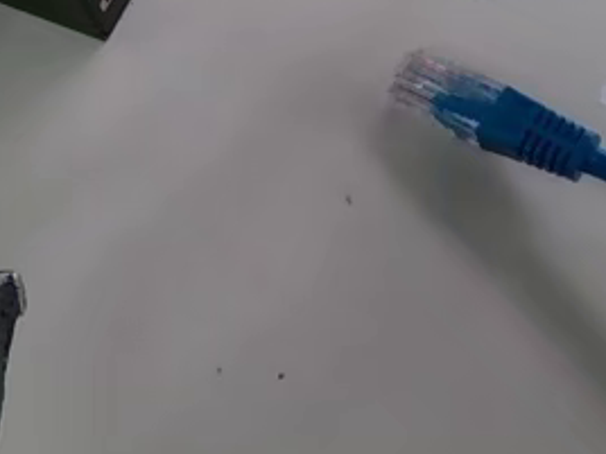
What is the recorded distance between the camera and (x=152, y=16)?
7.37 inches

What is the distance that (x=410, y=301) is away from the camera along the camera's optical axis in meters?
0.161

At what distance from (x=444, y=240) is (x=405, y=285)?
0.011 meters

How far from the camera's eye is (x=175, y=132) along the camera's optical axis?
177mm

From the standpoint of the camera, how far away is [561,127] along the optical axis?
0.153 m

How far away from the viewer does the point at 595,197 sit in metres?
0.164

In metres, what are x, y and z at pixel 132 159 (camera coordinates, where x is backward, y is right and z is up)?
(-0.176, -0.034, 0.013)

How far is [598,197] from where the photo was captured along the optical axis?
0.164 metres

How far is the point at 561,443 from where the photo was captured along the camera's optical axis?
5.78 inches

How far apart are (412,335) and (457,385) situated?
1.2cm

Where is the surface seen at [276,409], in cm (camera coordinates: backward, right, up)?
(-15.4, -0.5, -3.2)

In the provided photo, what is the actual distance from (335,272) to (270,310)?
0.046 ft

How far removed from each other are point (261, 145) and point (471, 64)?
44 millimetres

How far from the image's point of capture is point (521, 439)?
14.8 cm
